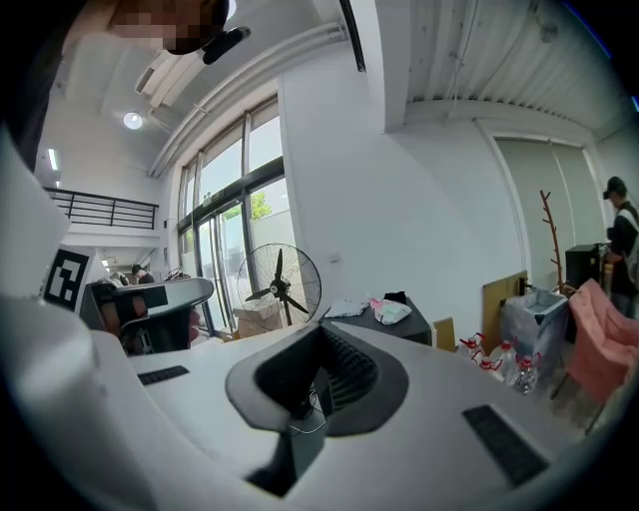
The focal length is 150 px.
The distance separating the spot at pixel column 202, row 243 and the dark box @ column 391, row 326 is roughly 12.4 ft.
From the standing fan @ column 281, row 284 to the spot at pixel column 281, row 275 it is 0.3 ft.
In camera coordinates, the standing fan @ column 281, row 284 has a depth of 4.5 ft.
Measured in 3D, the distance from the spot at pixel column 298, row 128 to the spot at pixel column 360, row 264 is 6.2 ft.
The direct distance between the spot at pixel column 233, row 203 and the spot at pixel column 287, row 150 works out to 4.8 ft.
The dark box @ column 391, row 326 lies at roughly 2.2 ft from the camera.
